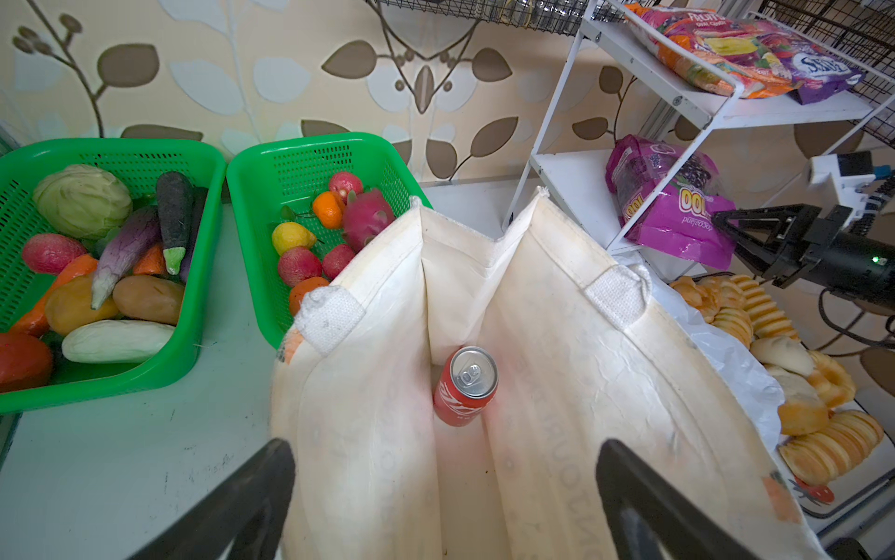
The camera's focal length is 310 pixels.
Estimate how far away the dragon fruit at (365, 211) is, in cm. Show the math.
True size ≈ 8.0 cm
Edges: (344, 231), (383, 196)
Apparent size = √((383 − 344)² + (231 − 196)²) = 52 px
Distance from the camera = focal length × true size / apparent size = 310 × 8.0 / 52 = 47.7 cm
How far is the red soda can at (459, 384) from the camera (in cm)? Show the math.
True size ≈ 5.8 cm
Edges: (440, 377), (493, 396)
Apparent size = √((493 − 440)² + (396 − 377)²) = 56 px
Distance from the camera = focal length × true size / apparent size = 310 × 5.8 / 56 = 32.1 cm
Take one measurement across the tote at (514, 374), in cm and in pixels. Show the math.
True size ≈ 26.8 cm
Edges: (274, 376), (718, 374)
Apparent size = √((718 − 274)² + (376 − 374)²) = 444 px
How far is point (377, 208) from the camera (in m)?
0.477
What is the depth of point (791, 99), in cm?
32.8
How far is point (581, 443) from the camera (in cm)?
28.7
